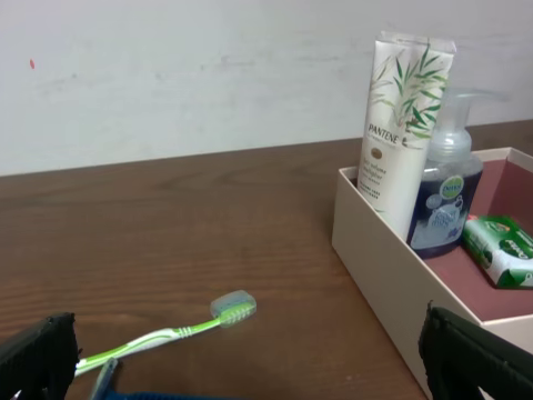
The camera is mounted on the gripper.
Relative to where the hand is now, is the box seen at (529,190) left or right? right
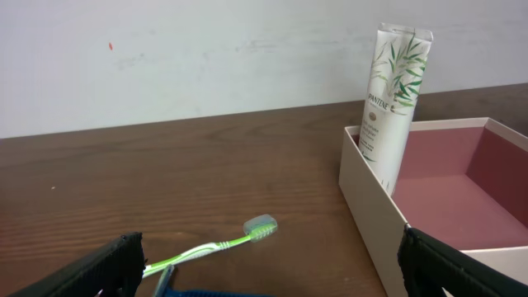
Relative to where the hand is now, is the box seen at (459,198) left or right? right
